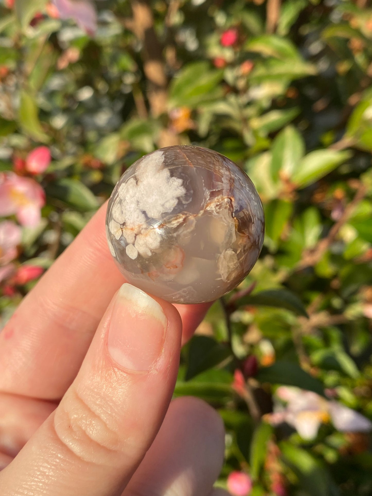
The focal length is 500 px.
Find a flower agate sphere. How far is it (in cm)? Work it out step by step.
Pixel: (185, 224)
Edges: (119, 180), (249, 269)
Span in the image = √((249 − 119)² + (269 − 180)²) = 158 px
Actual span ≈ 3.3 cm
Depth = focal length × actual span / span in the image = 500 × 3.3 / 158 = 10.4 cm
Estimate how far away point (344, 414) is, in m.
0.20
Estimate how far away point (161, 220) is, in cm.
10.2
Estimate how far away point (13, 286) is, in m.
0.21
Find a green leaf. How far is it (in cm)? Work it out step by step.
Pixel: (276, 300)
Edges: (239, 298), (303, 304)
Span in the image = √((303 − 239)² + (304 − 298)²) = 64 px
Actual span ≈ 1.8 cm
Depth = focal length × actual span / span in the image = 500 × 1.8 / 64 = 14.1 cm
